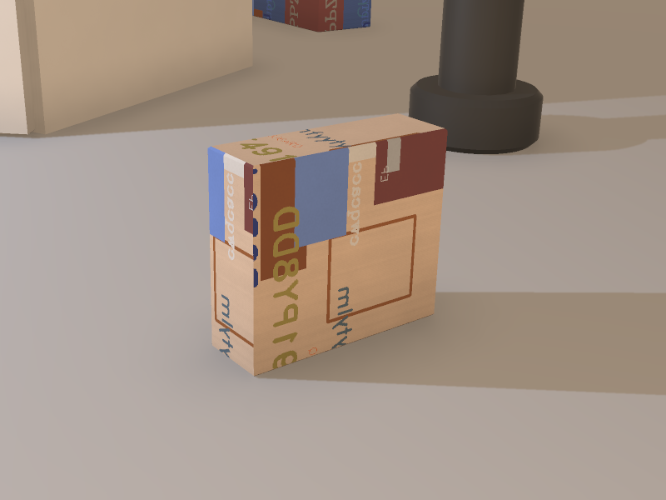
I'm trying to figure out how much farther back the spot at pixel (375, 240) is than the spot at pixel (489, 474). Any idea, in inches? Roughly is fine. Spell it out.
three inches

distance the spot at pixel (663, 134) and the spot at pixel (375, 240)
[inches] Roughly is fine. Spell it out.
fifteen inches

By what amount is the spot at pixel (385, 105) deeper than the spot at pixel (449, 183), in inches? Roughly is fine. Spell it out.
seven inches

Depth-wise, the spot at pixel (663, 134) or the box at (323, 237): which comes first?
the box at (323, 237)

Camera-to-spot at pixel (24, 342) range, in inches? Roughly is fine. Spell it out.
fourteen inches

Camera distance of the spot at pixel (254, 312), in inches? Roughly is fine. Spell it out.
thirteen inches

